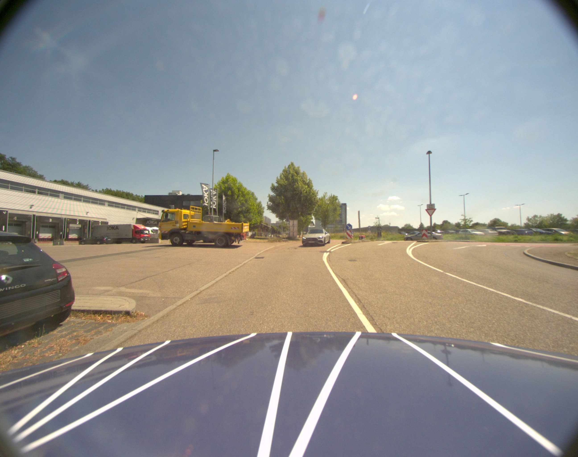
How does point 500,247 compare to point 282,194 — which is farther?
point 282,194

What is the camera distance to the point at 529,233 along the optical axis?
33047 mm

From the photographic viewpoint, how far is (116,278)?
658 cm

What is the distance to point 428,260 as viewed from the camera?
30.2 ft

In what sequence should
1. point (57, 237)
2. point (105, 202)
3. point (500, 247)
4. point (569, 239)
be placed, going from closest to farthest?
point (500, 247) → point (569, 239) → point (57, 237) → point (105, 202)

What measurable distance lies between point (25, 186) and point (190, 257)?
41.3 m

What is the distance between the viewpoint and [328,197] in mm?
42853

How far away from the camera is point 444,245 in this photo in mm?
15679

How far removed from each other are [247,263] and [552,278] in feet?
34.5

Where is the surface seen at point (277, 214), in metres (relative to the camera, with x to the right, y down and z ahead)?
(-1.74, -2.33, 29.04)

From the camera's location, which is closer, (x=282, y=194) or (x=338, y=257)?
(x=338, y=257)

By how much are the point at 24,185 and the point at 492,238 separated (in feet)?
222

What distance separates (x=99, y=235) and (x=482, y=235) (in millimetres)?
65787

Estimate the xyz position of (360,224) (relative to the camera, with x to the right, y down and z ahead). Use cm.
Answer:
(719, -62, 2077)

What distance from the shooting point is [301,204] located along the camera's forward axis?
1010 inches

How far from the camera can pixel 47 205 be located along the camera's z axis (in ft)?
101

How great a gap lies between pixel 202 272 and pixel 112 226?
41094mm

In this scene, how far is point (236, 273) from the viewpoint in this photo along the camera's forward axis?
7916mm

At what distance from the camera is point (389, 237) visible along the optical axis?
38.5 metres

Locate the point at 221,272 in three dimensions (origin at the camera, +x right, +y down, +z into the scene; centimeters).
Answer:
(-265, 160, 786)

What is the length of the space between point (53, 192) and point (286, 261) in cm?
4507

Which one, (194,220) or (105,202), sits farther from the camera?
(105,202)

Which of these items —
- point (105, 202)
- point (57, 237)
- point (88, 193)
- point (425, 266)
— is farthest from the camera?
point (105, 202)
